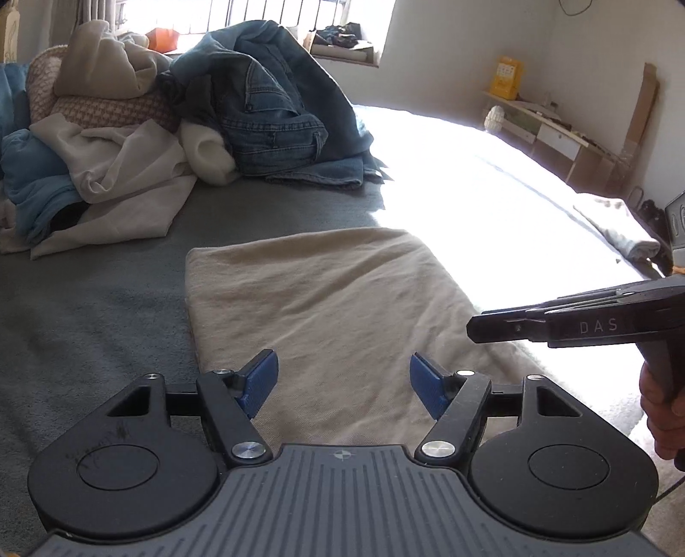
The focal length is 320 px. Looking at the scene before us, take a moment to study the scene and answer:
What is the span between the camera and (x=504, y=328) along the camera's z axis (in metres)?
0.178

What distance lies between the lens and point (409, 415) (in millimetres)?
174

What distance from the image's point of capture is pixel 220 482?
5.2 centimetres

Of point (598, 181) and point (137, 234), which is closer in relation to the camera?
point (137, 234)

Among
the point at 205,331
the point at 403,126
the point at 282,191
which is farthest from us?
the point at 403,126

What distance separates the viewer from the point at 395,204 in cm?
42.6

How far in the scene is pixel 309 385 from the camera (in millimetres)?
175

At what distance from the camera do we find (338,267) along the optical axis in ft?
0.824

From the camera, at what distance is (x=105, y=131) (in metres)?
0.284

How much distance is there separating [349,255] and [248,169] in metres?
0.236

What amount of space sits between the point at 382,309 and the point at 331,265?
0.174 feet

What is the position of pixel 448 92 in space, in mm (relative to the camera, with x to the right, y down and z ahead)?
(625, -1147, 1619)

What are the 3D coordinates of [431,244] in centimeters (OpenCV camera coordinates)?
(10.2, -4.5, 36.8)

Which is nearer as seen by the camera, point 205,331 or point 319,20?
point 205,331

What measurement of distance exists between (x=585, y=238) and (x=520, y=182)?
0.760ft

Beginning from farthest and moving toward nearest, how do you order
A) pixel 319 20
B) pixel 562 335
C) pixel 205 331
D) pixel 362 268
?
pixel 319 20, pixel 362 268, pixel 205 331, pixel 562 335

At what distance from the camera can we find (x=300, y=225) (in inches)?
13.70

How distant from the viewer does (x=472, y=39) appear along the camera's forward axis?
1.391 meters

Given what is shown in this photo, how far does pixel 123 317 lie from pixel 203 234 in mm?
128

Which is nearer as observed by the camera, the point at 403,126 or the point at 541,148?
the point at 403,126

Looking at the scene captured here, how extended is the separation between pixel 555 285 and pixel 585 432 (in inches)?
15.36

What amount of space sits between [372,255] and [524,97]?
2099 millimetres

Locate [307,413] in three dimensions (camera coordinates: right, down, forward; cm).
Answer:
(-2.0, 7.0, 16.2)
